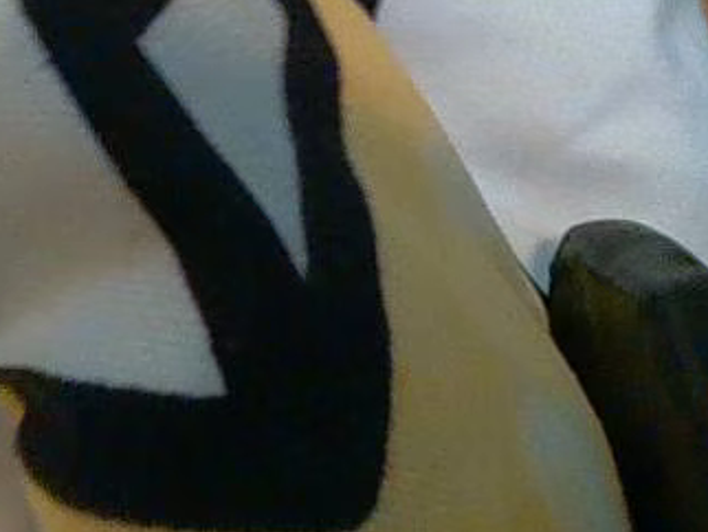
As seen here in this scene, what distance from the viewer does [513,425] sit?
0.211 ft

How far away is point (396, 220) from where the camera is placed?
2.67 inches

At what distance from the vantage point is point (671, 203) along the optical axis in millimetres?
117

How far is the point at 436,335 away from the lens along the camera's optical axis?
6.5cm

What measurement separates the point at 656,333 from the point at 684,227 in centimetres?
5.2

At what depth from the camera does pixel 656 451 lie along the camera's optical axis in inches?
2.72

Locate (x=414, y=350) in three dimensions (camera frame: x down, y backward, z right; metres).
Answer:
(0.006, -0.064, 0.004)

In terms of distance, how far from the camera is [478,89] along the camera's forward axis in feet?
0.356

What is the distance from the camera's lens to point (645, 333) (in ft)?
0.236

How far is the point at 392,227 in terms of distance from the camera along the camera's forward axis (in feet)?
0.220

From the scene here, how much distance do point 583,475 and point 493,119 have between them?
0.055 meters

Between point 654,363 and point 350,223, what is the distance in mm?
27

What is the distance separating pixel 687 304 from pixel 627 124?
0.167 ft

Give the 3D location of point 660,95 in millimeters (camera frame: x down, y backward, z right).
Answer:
(-23, -119, 42)

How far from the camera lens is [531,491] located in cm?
6.3

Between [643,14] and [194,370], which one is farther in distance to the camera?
[643,14]

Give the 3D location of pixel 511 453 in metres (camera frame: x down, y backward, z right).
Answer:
(0.013, -0.063, 0.011)

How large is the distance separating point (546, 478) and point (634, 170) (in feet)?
0.206
